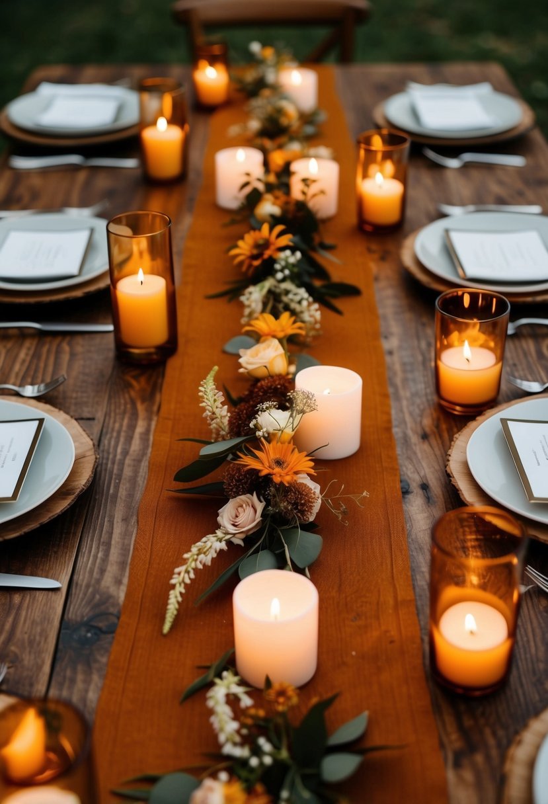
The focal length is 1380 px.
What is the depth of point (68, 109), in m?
2.468
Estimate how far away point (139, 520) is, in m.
1.521
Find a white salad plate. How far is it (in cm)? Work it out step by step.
Location: (488, 101)
Edge pixels: (385, 116), (521, 116)
Size in the image = 521 - 385 = 136 px
Actual size ~ 24.1 cm
Depth = focal length * actual size / size in the image = 1380 * 24.1 / 136 = 244.5 cm
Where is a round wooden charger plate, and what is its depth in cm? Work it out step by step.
Location: (457, 140)
Edge pixels: (376, 123), (532, 127)
Size in the image = sqrt((532 - 376)**2 + (127 - 123)**2) = 156 px
Actual size ~ 26.9 cm
Depth = focal length * actual size / size in the image = 1380 * 26.9 / 156 = 238.0 cm
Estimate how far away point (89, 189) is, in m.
2.251
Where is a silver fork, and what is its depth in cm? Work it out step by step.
Location: (69, 160)
Edge pixels: (8, 162), (138, 162)
Size in the image = 138 - 8 = 130 px
Actual size ~ 22.0 cm
Depth = focal length * actual size / size in the image = 1380 * 22.0 / 130 = 233.5 cm
